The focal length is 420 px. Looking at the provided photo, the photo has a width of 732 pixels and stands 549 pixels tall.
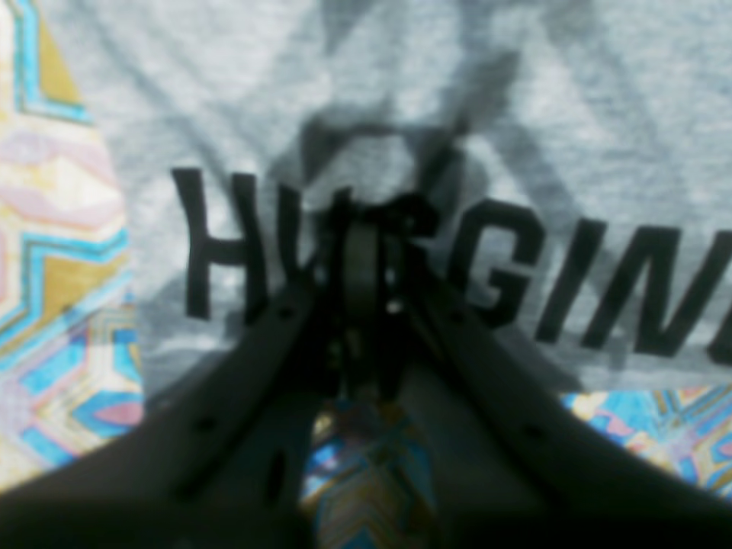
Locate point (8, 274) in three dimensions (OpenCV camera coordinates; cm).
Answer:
(-8.7, 0.0, 10.1)

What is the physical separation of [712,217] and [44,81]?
18.0cm

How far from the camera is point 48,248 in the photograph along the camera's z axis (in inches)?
3.97

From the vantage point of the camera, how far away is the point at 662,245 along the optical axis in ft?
0.414

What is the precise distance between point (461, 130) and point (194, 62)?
6.5 centimetres

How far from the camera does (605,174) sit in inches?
4.58

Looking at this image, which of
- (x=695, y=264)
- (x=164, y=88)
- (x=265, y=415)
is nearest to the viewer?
(x=265, y=415)

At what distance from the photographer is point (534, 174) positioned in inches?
4.45

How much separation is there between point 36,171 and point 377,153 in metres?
0.080

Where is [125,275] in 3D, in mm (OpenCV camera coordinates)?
(-61, 0, 106)

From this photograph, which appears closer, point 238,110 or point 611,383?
point 238,110

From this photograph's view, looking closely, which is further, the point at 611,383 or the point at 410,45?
the point at 611,383

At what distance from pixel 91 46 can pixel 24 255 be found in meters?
0.052

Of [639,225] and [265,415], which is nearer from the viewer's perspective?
[265,415]

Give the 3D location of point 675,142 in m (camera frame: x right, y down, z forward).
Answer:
(0.087, -0.037, 0.117)

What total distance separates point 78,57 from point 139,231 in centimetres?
3.9

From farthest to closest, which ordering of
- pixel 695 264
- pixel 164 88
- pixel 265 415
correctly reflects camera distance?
1. pixel 695 264
2. pixel 164 88
3. pixel 265 415

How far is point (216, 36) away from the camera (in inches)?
3.65

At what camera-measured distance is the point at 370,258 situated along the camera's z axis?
0.093m

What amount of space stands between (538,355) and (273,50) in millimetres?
114

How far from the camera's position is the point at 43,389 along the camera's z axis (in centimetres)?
11.1

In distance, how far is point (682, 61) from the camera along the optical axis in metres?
0.109

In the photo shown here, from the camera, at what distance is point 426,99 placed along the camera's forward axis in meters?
0.104
